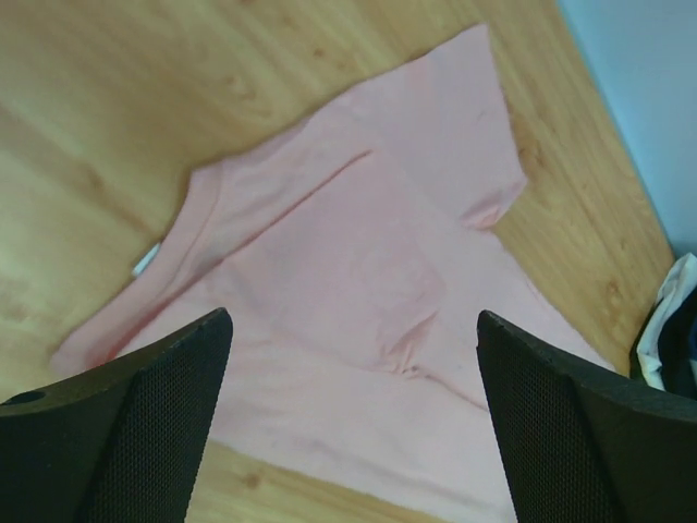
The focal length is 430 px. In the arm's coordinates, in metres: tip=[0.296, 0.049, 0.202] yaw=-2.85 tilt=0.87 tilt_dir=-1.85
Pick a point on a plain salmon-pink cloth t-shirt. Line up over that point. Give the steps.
Plain salmon-pink cloth t-shirt: pixel (346, 251)
Where the gripper would land: (210, 254)
Error right in the image: about 0.118 m
Error up in the image: about -0.006 m
Image right, in the arm's axes = (cos(yaw), sin(yaw)) = (cos(-2.85), sin(-2.85)) = (-0.958, -0.287)
Image up, in the arm's axes = (-sin(yaw), cos(yaw)) = (0.287, -0.958)
Move = error right * image right + error up * image up = 0.118 * (-0.958, -0.287) + (-0.006) * (0.287, -0.958) = (-0.115, -0.028) m
Target = tip + move = (0.296, 0.049) + (-0.115, -0.028) = (0.181, 0.021) m
Distance to move = sqrt((-0.115)^2 + (-0.028)^2) = 0.118 m
Lined up before moving (within 0.02 m)? 0.118 >= 0.02, so no
